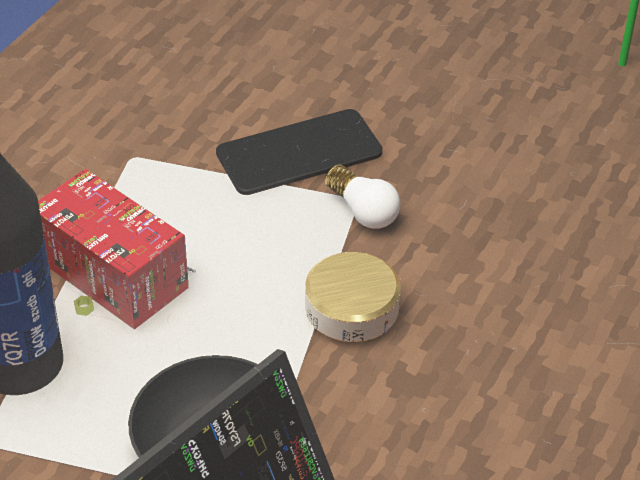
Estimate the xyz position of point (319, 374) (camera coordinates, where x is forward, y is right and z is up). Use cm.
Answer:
(131.6, 0.0, -11.7)

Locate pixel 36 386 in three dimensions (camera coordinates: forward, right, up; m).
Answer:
(1.293, -0.242, -0.125)

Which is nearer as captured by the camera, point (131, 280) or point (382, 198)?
point (131, 280)

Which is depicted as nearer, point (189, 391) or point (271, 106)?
point (189, 391)

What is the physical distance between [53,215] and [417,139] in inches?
15.47

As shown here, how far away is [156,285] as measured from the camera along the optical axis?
1.338 meters

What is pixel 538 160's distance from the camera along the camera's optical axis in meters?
1.515

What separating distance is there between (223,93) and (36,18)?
127.4cm

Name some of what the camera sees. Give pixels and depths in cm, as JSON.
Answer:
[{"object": "bulb", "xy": [365, 197], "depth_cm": 141.1}, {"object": "can", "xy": [352, 296], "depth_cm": 133.2}]

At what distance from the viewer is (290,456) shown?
108.6 cm

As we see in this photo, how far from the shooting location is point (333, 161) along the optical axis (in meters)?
1.495

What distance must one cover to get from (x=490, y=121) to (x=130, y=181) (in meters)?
0.374

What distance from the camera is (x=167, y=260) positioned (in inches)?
52.44

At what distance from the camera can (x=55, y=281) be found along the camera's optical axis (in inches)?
54.71

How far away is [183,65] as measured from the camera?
5.292 ft

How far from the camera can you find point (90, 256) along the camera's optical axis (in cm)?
132.6

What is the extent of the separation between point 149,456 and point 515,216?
571 mm

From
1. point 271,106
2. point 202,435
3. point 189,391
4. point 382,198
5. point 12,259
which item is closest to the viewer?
point 202,435
